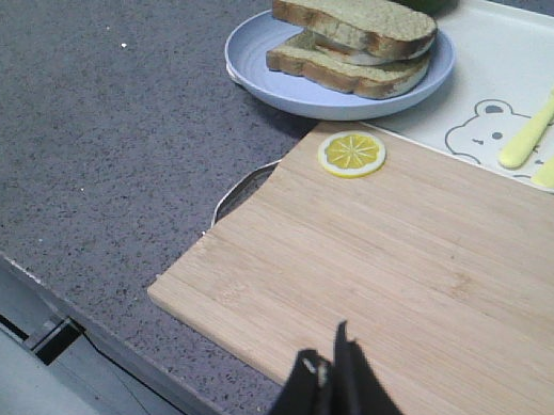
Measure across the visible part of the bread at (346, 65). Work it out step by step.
Actual size ~ 15.4 cm
Edges: (268, 51), (420, 79)
Size in pixels = sqrt((420 - 268)**2 + (79 - 51)**2) = 155 px
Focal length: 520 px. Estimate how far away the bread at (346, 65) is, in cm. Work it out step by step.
Distance from the camera = focal length * actual size / size in pixels = 520 * 15.4 / 155 = 51.7 cm
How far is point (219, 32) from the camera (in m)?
0.63
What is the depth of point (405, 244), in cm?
39.1
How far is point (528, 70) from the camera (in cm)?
54.3
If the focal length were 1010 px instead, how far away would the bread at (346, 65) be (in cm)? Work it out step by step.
Distance from the camera = focal length * actual size / size in pixels = 1010 * 15.4 / 155 = 100.3 cm
